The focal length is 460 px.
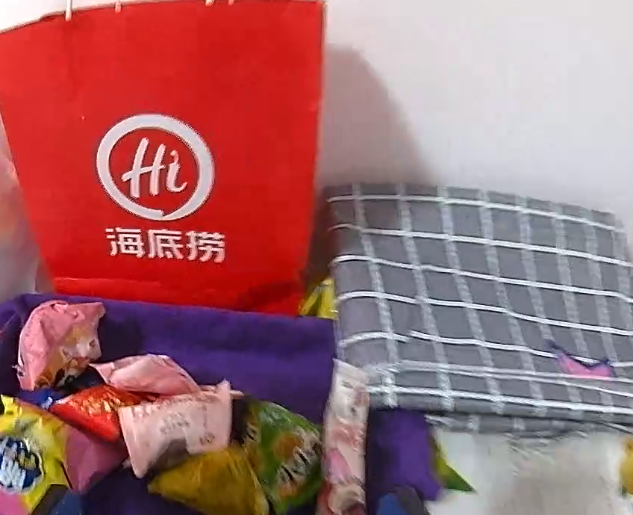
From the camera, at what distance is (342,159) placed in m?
0.452

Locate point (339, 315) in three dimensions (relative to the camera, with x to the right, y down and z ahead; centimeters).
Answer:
(1.8, 4.5, 35.6)

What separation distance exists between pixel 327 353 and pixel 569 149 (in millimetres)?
351

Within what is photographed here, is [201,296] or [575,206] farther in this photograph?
[575,206]

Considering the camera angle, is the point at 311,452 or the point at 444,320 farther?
the point at 444,320

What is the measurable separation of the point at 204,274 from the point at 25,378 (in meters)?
0.162

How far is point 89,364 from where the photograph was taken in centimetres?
30.9

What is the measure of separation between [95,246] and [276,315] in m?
0.160

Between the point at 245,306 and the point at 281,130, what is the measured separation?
0.157 m

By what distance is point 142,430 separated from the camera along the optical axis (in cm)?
25.8

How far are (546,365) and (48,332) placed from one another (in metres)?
0.396

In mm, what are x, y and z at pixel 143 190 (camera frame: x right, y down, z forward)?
(-122, -53, 316)

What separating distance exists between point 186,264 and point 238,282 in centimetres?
4.4

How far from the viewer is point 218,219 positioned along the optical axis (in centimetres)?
33.2

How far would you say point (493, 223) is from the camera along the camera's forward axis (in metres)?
0.438

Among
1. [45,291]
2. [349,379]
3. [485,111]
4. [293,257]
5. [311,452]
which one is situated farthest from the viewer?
[485,111]

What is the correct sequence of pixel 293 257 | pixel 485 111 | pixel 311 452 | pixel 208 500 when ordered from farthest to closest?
pixel 485 111 → pixel 293 257 → pixel 311 452 → pixel 208 500

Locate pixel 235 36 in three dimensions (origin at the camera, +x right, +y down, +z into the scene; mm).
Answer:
(-42, -139, 260)

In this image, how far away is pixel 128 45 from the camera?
0.254 meters

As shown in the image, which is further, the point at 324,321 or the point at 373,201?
the point at 373,201

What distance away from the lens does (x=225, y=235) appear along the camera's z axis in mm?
341

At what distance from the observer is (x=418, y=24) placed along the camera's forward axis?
1.249ft

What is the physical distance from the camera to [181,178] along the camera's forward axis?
0.311 meters
